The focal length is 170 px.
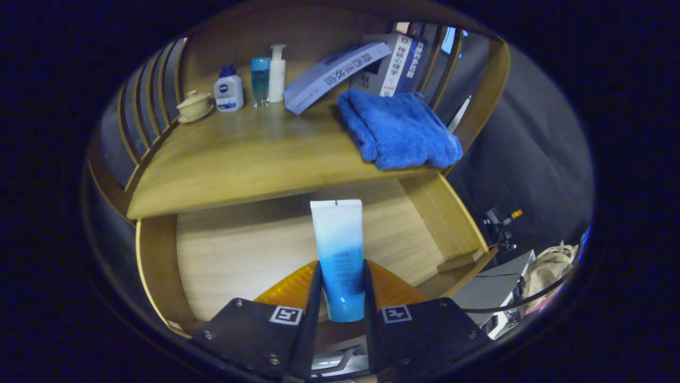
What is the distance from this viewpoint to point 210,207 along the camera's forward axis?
157 millimetres

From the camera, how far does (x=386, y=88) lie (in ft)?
0.932

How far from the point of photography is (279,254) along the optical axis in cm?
25.6

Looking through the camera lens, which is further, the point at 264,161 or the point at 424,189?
the point at 424,189

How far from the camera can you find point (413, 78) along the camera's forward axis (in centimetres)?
25.8

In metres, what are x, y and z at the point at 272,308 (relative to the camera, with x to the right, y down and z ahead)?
(-0.034, 0.060, 0.062)

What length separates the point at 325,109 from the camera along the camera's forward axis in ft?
1.097

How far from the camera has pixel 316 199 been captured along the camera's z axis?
13.18 inches

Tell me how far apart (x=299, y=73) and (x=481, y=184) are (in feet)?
3.506

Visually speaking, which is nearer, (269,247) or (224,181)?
(224,181)

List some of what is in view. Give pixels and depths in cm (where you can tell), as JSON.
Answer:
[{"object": "open drawer", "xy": [238, 256], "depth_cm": 23.6}, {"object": "bag", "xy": [553, 266]}, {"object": "blue-white tube", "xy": [338, 250], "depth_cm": 12.1}]

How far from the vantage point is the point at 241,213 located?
0.285m

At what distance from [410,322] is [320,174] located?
19.1 cm

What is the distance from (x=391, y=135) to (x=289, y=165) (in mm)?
135

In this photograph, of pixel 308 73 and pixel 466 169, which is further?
pixel 466 169

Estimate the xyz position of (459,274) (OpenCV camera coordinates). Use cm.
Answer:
(16.8, 12.7, 18.8)

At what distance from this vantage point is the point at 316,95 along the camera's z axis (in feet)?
0.871

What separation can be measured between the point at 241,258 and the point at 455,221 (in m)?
0.371
